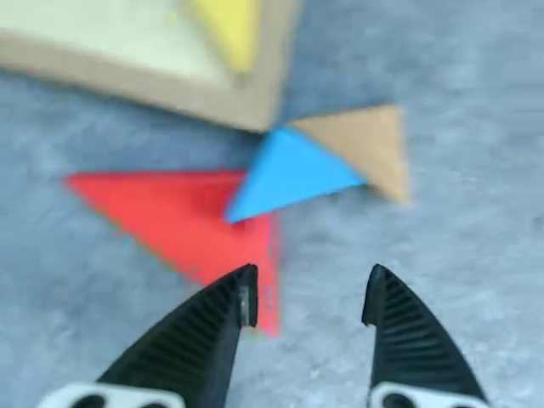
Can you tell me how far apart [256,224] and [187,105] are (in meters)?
0.044

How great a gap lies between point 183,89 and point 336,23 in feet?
0.158

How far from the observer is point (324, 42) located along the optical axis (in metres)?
0.113

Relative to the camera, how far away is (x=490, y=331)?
156 mm

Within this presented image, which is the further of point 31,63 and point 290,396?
point 290,396

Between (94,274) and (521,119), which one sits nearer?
(521,119)

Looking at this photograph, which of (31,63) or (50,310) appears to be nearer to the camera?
(31,63)

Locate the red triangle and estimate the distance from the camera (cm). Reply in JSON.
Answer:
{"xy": [170, 213], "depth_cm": 12.9}

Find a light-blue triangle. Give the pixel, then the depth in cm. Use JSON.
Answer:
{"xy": [290, 170], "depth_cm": 11.7}

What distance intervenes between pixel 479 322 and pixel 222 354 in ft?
0.372

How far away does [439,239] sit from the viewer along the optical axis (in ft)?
0.456

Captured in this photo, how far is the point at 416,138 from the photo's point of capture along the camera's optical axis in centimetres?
12.4

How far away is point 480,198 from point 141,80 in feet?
0.380

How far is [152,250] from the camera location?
0.137 m

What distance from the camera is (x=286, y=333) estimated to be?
0.160 meters

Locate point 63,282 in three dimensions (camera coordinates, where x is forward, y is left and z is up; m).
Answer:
(0.153, 0.087, -0.031)

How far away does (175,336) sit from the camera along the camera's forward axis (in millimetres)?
88

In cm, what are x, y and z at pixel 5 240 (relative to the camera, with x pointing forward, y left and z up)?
(14.6, 10.5, -1.4)

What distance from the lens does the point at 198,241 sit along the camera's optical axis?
135 millimetres
